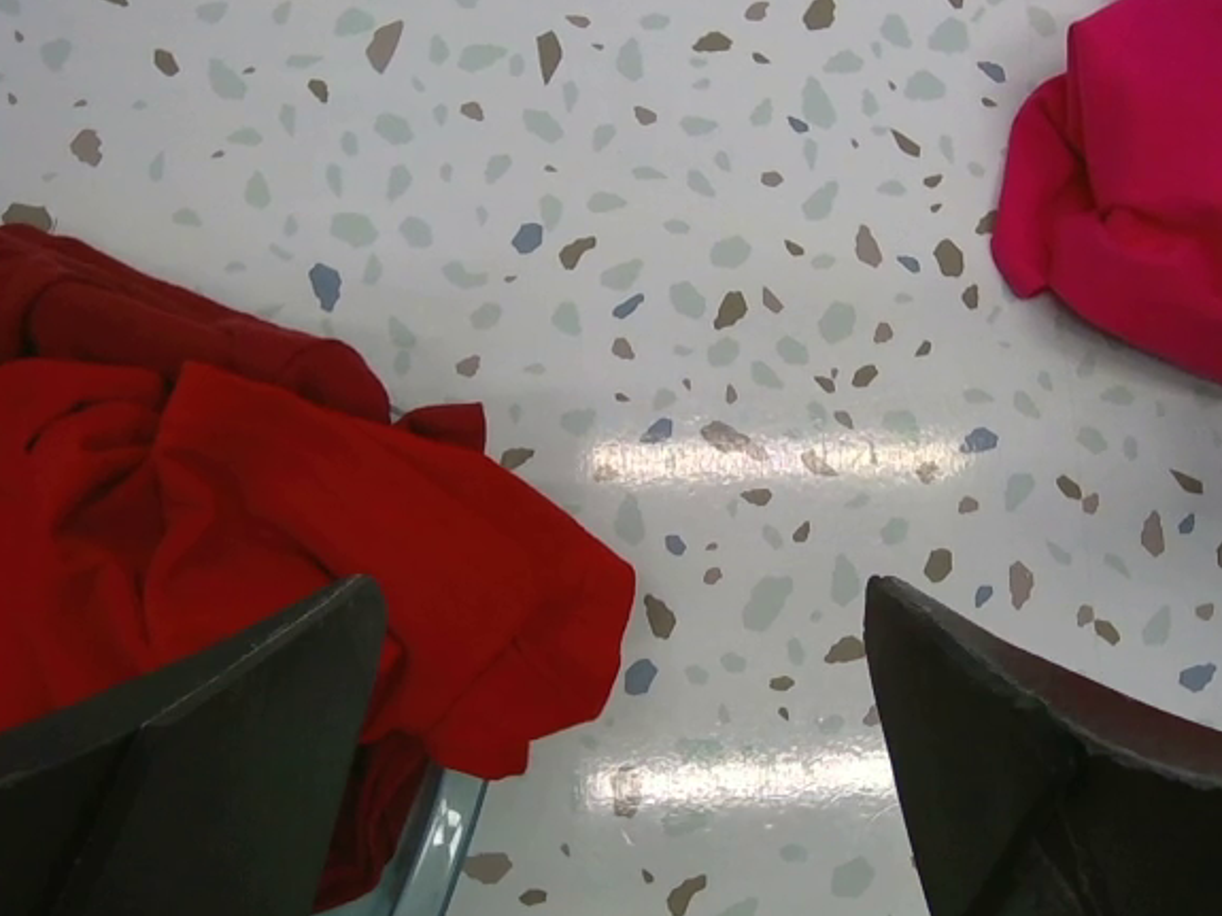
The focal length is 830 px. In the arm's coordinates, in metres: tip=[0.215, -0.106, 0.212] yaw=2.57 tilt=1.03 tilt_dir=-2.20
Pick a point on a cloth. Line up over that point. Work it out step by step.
Cloth: at (1169, 183)
Spot straight below the gripper: (592, 603)
Offset right in the picture ≈ 0.237 m
Offset up in the picture ≈ 0.174 m
Picture right, in the arm's axes = (cos(yaw), sin(yaw)) = (cos(2.57), sin(2.57)) = (-0.841, 0.541)
Picture up, in the arm's axes = (-sin(yaw), cos(yaw)) = (-0.541, -0.841)
Move = offset right × picture right + offset up × picture up = 0.237 × (-0.841, 0.541) + 0.174 × (-0.541, -0.841) = (-0.293, -0.018) m
Target = tip + move = (0.215, -0.106) + (-0.293, -0.018) = (-0.078, -0.124) m
Length of the move = √((-0.293)² + (-0.018)²) = 0.294 m
Lined up before the move (within 0.02 m)? 0.294 ≥ 0.02, so no
